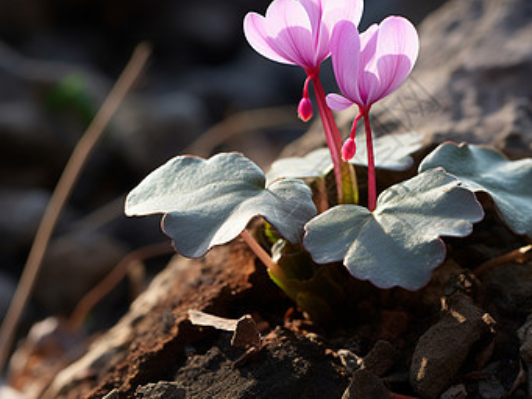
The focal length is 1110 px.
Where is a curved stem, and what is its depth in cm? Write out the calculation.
Pixel: (329, 134)
Opposite edges: (315, 72), (345, 200)
Apparent span = sqrt((345 - 315)^2 + (200 - 72)^2) = 131 px
Physical span ≈ 3.4 cm
Depth = focal length * physical span / apparent span = 1110 * 3.4 / 131 = 28.8 cm
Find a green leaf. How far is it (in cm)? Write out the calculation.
Pixel: (219, 201)
Opposite edges: (127, 197), (314, 204)
Apparent span = sqrt((314 - 127)^2 + (204 - 197)^2) = 187 px
Physical span ≈ 4.5 cm
Depth = focal length * physical span / apparent span = 1110 * 4.5 / 187 = 26.7 cm
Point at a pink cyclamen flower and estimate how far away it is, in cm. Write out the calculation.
Pixel: (370, 75)
Opposite edges: (368, 208), (386, 17)
Apparent span = sqrt((386 - 368)^2 + (208 - 17)^2) = 192 px
Physical span ≈ 4.7 cm
Depth = focal length * physical span / apparent span = 1110 * 4.7 / 192 = 27.2 cm
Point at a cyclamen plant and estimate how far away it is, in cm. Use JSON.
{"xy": [347, 223], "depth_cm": 26.3}
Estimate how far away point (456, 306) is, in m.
0.271
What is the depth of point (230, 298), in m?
0.304
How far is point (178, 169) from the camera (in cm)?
28.2
